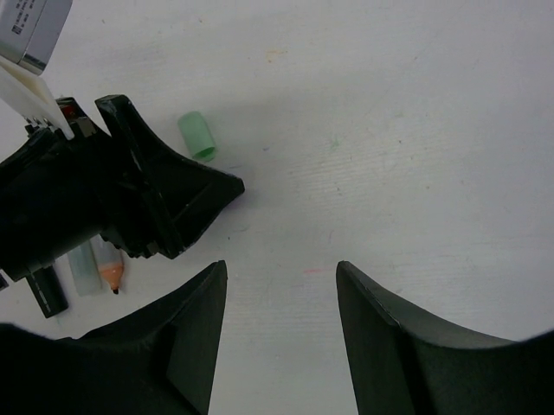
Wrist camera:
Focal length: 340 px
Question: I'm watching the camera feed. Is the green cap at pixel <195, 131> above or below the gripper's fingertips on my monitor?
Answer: above

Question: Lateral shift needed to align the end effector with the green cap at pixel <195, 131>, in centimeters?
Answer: left: 7.9 cm

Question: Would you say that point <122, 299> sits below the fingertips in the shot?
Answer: yes

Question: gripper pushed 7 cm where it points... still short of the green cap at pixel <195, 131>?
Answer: yes

